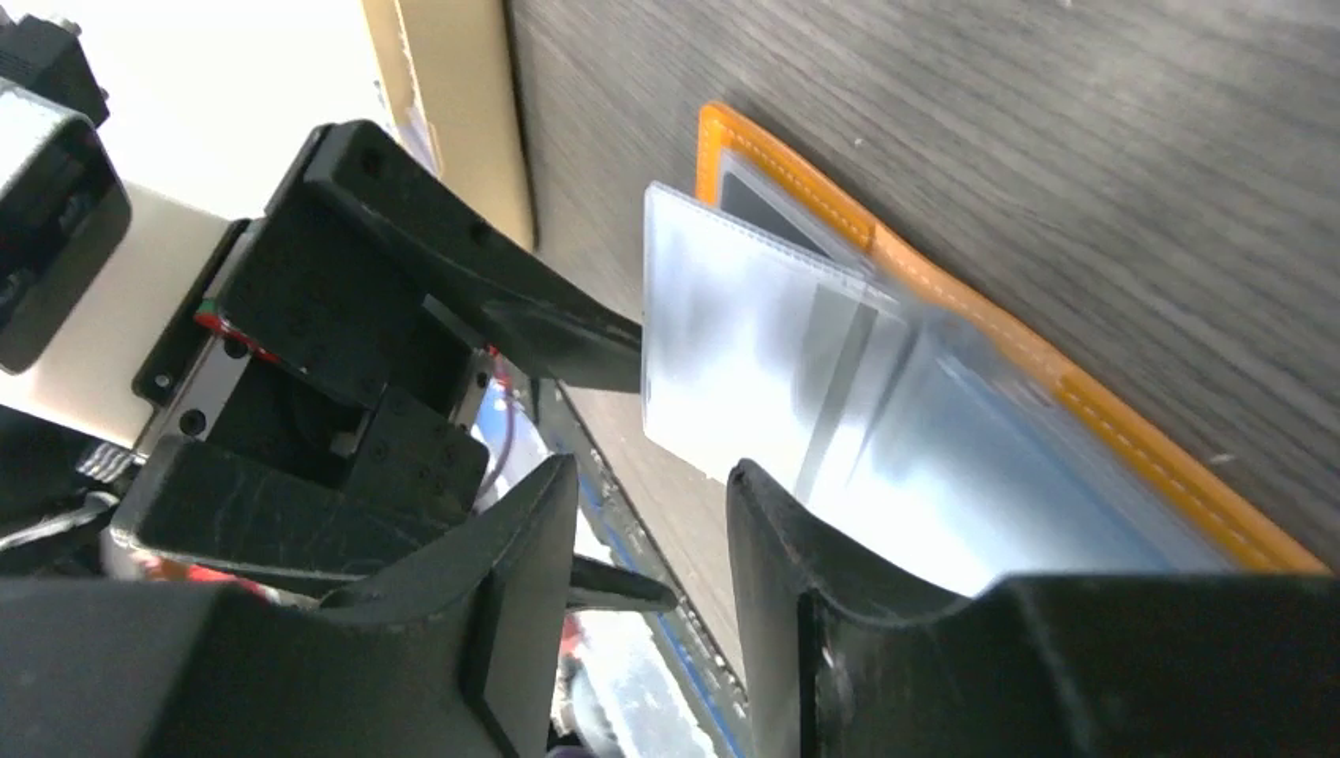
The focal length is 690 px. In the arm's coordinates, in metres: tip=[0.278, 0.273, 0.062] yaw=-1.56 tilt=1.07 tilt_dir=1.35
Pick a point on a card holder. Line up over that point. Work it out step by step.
Card holder: at (1203, 506)
Spot straight below the gripper: (786, 414)
Offset right in the image ≈ 0.075 m
Offset up in the image ≈ 0.035 m, after correcting for the viewing angle (in raw pixels, the point is below the landing spot)
Image right, in the arm's axes = (cos(yaw), sin(yaw)) = (cos(-1.56), sin(-1.56)) = (0.011, -1.000)
Image up, in the arm's axes = (-sin(yaw), cos(yaw)) = (1.000, 0.011)
Move = offset right × image right + offset up × image up = 0.075 × (0.011, -1.000) + 0.035 × (1.000, 0.011) = (0.036, -0.075) m
New position = tip + move = (0.278, 0.273) + (0.036, -0.075) = (0.314, 0.198) m
Distance to move = √(0.036² + (-0.075)²) = 0.083 m
Lined up to begin with (within 0.02 m)? 0.083 ≥ 0.02, so no
